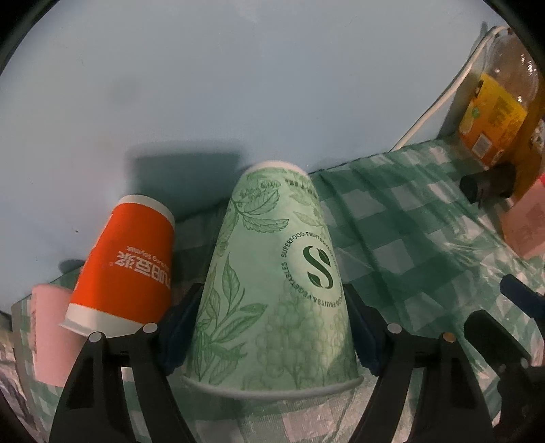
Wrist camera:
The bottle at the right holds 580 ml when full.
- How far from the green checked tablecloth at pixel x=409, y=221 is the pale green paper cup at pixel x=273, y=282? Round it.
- 16 centimeters
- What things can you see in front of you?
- I can see several cups, a bottle with a label, a white cord and a checked cloth.
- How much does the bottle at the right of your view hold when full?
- 580 ml
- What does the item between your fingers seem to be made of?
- Paper or card
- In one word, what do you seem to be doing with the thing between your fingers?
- Grasping
